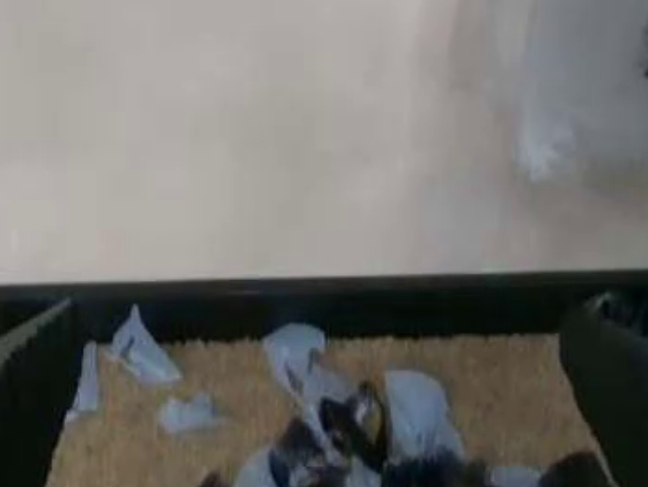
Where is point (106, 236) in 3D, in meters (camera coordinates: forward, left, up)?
(0.420, 0.156, 0.004)

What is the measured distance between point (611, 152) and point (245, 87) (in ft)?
0.655

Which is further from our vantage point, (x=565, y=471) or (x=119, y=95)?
(x=565, y=471)

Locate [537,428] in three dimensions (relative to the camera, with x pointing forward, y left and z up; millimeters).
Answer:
(460, -161, -106)

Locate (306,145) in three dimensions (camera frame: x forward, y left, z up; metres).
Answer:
(0.395, 0.012, 0.047)

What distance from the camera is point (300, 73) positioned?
36.7 cm

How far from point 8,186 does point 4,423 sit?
0.343m

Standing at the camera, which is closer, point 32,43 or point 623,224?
point 32,43

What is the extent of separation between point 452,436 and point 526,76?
0.740ft

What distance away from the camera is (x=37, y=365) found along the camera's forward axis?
3.99 inches

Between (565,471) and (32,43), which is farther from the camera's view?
(565,471)

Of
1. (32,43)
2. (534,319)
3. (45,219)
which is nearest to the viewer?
(32,43)

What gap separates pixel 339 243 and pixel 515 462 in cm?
17.6

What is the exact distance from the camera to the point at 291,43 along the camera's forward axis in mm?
355

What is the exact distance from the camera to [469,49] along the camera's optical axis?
0.970ft

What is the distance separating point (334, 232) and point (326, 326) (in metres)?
0.066

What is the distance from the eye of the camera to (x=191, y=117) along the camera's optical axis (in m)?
0.375

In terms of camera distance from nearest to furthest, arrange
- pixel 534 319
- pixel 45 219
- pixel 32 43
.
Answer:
pixel 32 43
pixel 45 219
pixel 534 319

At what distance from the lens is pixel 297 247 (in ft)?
1.453

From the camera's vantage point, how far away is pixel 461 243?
17.79 inches

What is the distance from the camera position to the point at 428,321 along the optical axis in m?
0.483

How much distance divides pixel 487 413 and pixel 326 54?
240 millimetres

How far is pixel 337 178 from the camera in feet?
1.351
